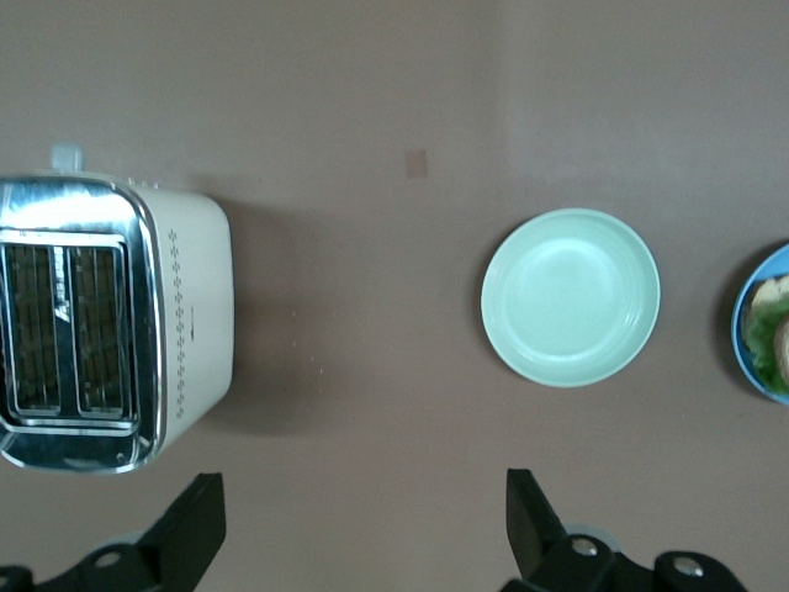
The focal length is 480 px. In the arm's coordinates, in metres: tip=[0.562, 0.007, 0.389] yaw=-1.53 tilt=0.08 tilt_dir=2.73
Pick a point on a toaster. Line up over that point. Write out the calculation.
Toaster: at (116, 265)
Going straight down, the gripper lands at: (401, 301)
Offset right in the picture ≈ -0.218 m
Offset up in the picture ≈ 0.061 m
Picture right, in the arm's axes = (cos(yaw), sin(yaw)) = (cos(-1.53), sin(-1.53)) = (0.041, -0.999)
Picture up, in the arm's axes = (-sin(yaw), cos(yaw)) = (0.999, 0.041)
Move = offset right × picture right + offset up × picture up = -0.218 × (0.041, -0.999) + 0.061 × (0.999, 0.041) = (0.052, 0.220) m
New position = tip + move = (0.562, 0.007) + (0.052, 0.220) = (0.614, 0.227) m
Distance to move = √(0.052² + 0.220²) = 0.226 m
Already lined up (within 0.02 m)? 0.226 ≥ 0.02, so no
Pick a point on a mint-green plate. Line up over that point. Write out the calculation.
Mint-green plate: at (571, 286)
Going straight down, the gripper lands at: (401, 301)
Offset right in the picture ≈ 0.195 m
Offset up in the picture ≈ 0.015 m
Picture right, in the arm's axes = (cos(yaw), sin(yaw)) = (cos(-1.53), sin(-1.53)) = (0.041, -0.999)
Picture up, in the arm's axes = (-sin(yaw), cos(yaw)) = (0.999, 0.041)
Move = offset right × picture right + offset up × picture up = 0.195 × (0.041, -0.999) + 0.015 × (0.999, 0.041) = (0.023, -0.194) m
New position = tip + move = (0.562, 0.007) + (0.023, -0.194) = (0.585, -0.187) m
Distance to move = √(0.023² + (-0.194)²) = 0.195 m
Already lined up (within 0.02 m)? 0.195 ≥ 0.02, so no
